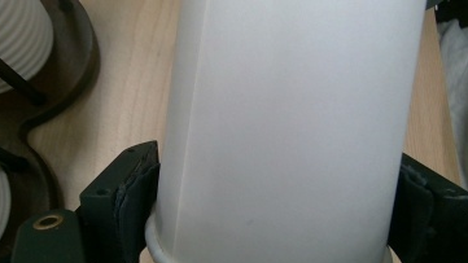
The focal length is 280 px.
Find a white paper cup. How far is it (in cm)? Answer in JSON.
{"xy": [293, 74], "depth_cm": 5.7}
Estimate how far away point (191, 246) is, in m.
0.066
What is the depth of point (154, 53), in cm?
18.8
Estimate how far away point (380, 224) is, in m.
0.066
